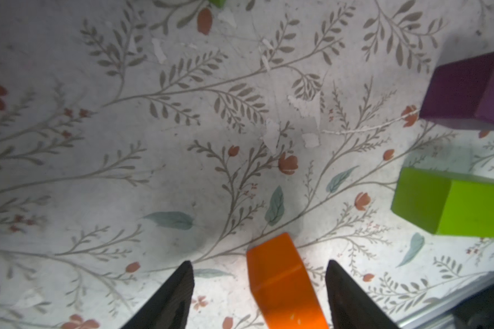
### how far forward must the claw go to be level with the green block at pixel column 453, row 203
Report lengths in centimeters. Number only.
1.5

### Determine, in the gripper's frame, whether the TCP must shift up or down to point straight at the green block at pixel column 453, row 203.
up

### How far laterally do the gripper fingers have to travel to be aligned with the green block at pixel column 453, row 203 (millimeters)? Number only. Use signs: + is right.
+102

